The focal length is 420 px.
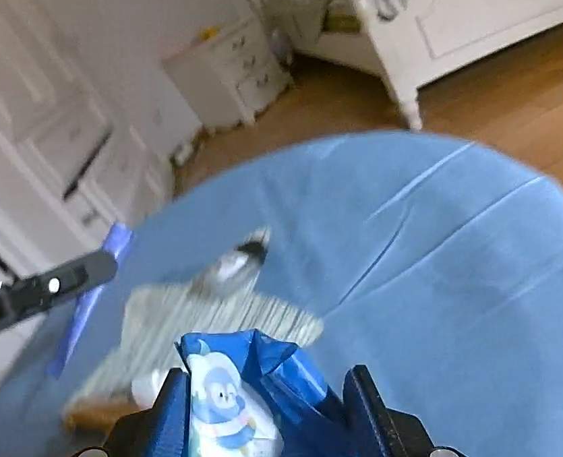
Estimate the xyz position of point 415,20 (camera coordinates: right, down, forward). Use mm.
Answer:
(476, -753, 1307)

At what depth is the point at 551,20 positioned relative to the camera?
1.40 meters

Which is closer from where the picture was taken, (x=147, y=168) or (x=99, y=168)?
(x=99, y=168)

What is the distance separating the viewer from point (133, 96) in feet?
8.28

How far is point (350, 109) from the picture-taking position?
196.6 centimetres

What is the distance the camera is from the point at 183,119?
2751 millimetres

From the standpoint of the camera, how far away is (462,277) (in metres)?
0.20

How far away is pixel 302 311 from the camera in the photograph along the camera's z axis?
25.1cm

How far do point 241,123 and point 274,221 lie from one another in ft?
7.86

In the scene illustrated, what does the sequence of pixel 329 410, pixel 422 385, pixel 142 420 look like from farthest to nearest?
pixel 422 385
pixel 329 410
pixel 142 420

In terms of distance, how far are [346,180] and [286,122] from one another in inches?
79.83

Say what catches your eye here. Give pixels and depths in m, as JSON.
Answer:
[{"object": "blue cloth", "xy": [494, 338], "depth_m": 0.168}, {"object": "crumpled blue wrapper", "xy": [232, 418], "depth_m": 0.108}]

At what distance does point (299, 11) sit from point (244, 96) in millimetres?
646

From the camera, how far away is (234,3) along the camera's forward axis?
2919 millimetres

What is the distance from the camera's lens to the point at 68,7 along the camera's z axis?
2.16 m

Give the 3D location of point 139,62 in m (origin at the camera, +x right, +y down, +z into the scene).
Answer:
(-0.927, -1.138, 2.531)

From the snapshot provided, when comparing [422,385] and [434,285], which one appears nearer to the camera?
[422,385]

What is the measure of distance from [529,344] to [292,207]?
0.738 feet
